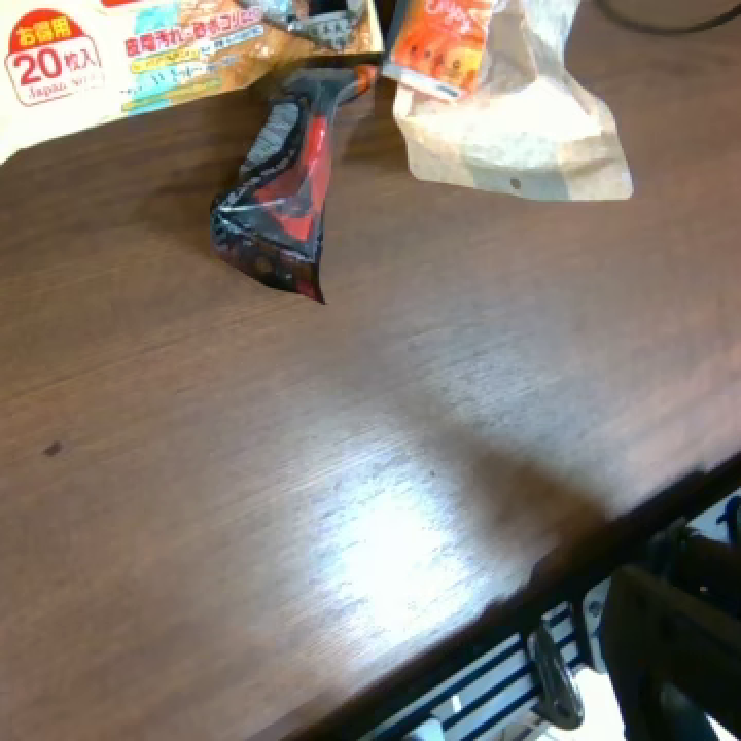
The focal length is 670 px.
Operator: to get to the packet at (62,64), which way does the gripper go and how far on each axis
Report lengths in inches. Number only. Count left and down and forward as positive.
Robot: +3.6, -2.6, +9.5
